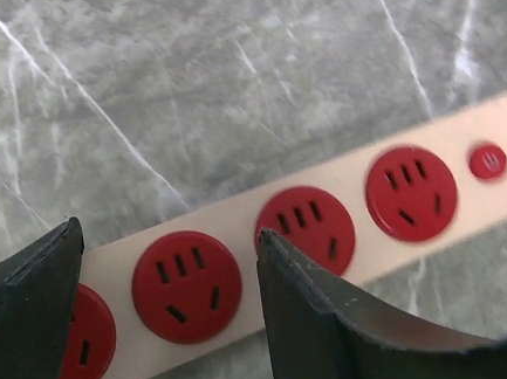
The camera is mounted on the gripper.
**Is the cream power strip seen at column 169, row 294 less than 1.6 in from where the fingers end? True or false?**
true

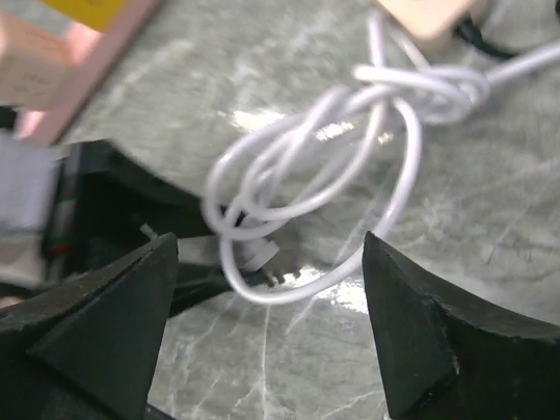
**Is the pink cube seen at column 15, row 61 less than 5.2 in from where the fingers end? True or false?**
false

